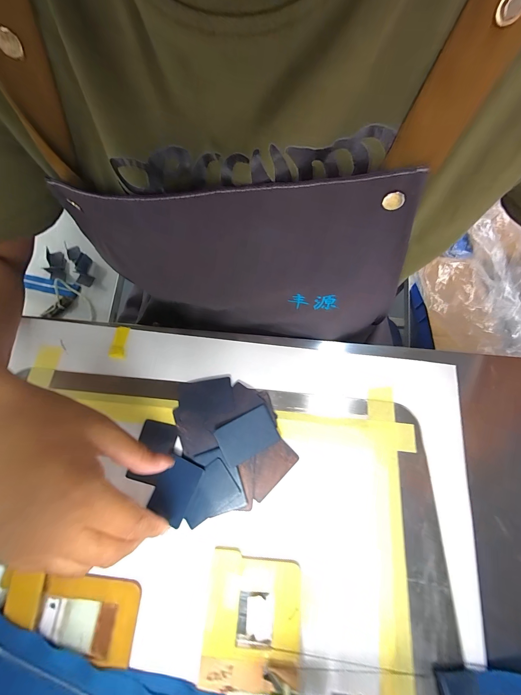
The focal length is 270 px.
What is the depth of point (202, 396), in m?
0.257
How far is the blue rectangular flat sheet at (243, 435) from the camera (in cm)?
24.5
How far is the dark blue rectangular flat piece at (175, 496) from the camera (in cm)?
23.6
